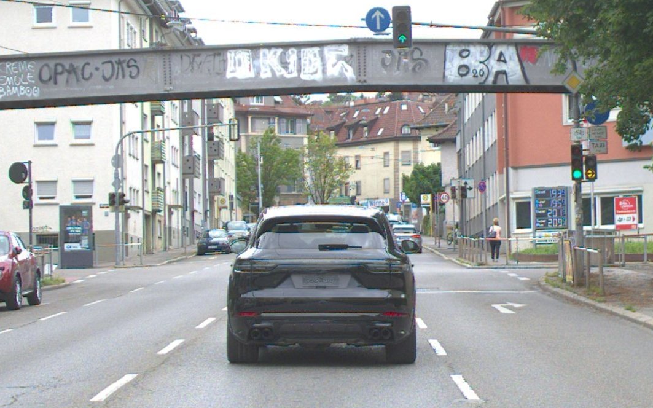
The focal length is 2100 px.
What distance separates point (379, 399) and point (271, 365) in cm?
370

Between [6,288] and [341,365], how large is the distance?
17.9 meters

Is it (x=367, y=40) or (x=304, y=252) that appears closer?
(x=304, y=252)

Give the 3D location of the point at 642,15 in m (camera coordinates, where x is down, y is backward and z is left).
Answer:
(-3.24, -36.36, -5.47)

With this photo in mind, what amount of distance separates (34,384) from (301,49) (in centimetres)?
3498

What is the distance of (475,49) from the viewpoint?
54202 millimetres

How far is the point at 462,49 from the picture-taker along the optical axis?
2135 inches

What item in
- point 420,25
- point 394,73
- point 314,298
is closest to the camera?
point 314,298

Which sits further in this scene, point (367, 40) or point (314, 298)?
point (367, 40)

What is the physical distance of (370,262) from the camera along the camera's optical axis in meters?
20.9

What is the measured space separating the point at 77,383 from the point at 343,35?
34939mm

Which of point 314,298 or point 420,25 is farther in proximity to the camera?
point 420,25

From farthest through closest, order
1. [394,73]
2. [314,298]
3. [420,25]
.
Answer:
[394,73]
[420,25]
[314,298]

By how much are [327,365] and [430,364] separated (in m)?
1.06

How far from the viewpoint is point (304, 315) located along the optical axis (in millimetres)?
20774

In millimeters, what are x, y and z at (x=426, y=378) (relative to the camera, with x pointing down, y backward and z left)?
(1660, -20154, -954)

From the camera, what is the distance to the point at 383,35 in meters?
54.2

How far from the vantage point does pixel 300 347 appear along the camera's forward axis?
21469 mm

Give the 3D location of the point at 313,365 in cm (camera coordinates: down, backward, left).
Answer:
(163, -2138, 13)

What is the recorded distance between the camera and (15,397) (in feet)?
61.1

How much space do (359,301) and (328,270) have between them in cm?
44

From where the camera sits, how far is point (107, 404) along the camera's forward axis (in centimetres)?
1749

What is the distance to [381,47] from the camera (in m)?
54.3
